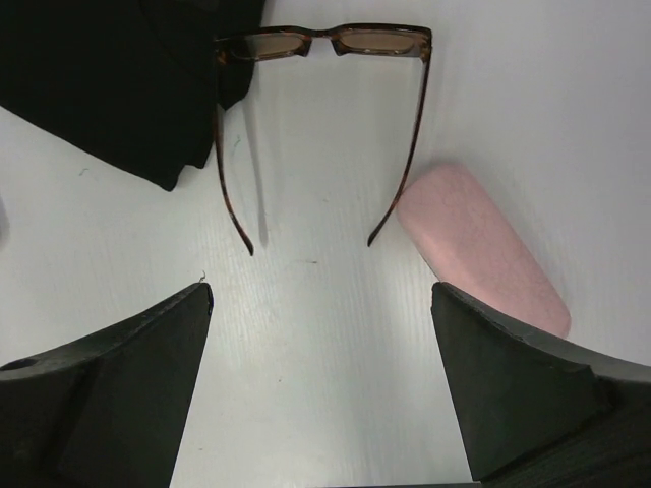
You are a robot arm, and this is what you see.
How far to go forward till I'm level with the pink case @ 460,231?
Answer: The pink case @ 460,231 is 9.5 centimeters ahead.
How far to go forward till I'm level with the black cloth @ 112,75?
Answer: The black cloth @ 112,75 is 20.5 centimeters ahead.
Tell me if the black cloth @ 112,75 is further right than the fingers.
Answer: no
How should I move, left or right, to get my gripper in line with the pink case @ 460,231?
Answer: Hmm, right.
